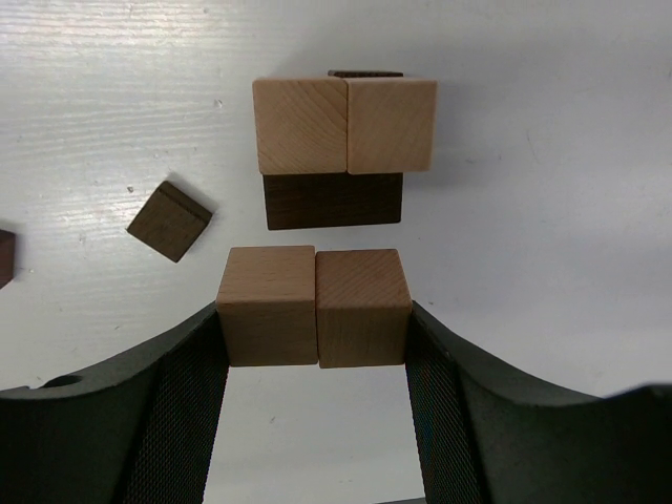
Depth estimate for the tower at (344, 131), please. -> 13.5 centimeters
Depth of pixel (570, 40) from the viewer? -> 19.9 centimeters
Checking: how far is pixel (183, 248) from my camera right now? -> 21.0 centimeters
